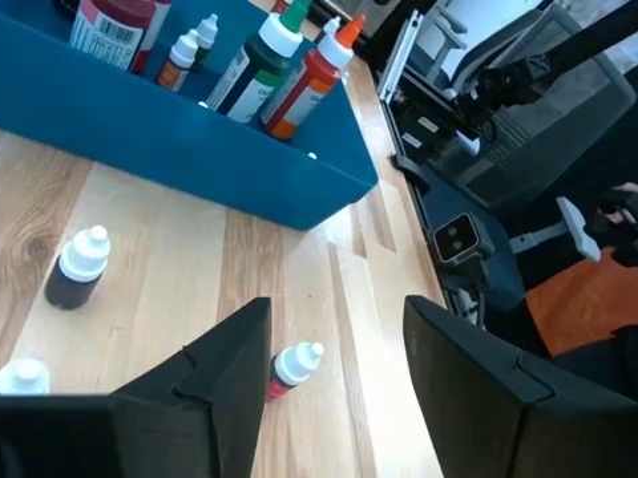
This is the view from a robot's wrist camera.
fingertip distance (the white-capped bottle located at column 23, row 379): 10 cm
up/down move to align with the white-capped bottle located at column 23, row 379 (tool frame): 3 cm down
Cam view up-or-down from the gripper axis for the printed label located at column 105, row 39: Up
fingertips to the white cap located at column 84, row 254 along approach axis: 7 cm
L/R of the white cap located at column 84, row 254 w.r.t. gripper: Left
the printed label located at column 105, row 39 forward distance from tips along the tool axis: 16 cm
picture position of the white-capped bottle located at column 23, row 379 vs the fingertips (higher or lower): Lower
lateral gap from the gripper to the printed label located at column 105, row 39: 12 cm left
